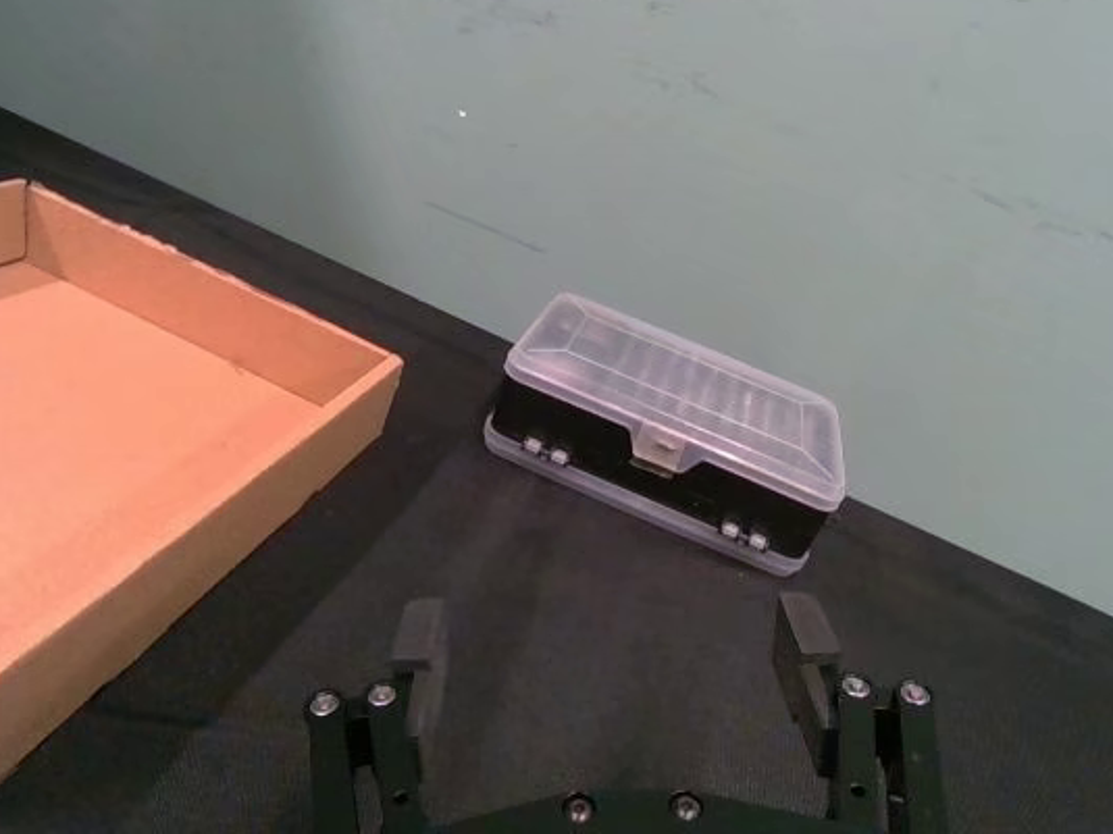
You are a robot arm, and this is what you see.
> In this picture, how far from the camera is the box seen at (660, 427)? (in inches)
13.6 in
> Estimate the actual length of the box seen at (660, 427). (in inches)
5.9 in
